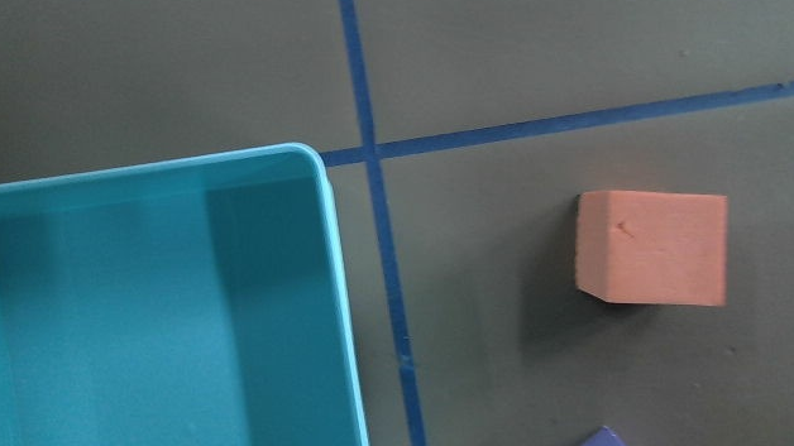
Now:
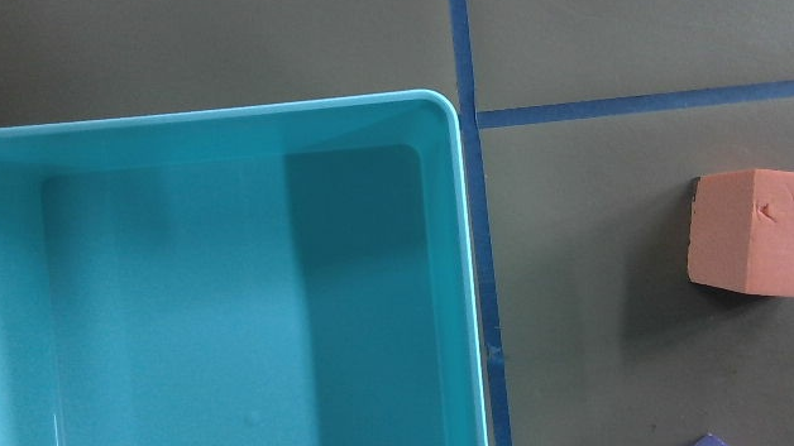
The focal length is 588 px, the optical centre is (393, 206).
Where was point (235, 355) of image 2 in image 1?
[173, 374]
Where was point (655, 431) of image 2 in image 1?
[555, 425]
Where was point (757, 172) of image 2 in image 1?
[613, 193]
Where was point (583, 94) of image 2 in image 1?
[473, 123]
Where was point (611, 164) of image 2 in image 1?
[501, 186]
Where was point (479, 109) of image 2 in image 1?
[379, 141]
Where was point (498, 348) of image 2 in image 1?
[408, 356]
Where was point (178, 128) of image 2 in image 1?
[89, 185]
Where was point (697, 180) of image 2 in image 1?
[578, 196]
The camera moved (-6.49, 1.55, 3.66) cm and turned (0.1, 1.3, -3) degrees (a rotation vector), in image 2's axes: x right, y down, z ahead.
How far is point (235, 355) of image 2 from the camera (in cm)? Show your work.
Same point in image 1: (173, 374)
Lens distortion: small
Corrected for the turn = (173, 374) rotated by (-0.1, -1.3, 3) degrees = (149, 364)
Disparity in x = 149 - 235 = -86 px
Pixels from centre = 149 - 393 = -244 px
Depth = (focal length * move right - pixels from centre * move ahead) / disparity = (588 * (-6.49) - (-244) * 3.66) / (-86) = (-3816.12 - (-893.04)) / (-86) = -2923.08 / (-86) = 34.0 cm
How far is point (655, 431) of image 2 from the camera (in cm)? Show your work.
Same point in image 1: (555, 425)
Lens distortion: small
Corrected for the turn = (555, 425) rotated by (-0.1, -1.3, 3) degrees = (529, 433)
Disparity in x = 529 - 655 = -126 px
Pixels from centre = 529 - 393 = 136 px
Depth = (focal length * move right - pixels from centre * move ahead) / disparity = (588 * (-6.49) - 136 * 3.66) / (-126) = (-3816.12 - 497.76) / (-126) = -4313.88 / (-126) = 34.2 cm
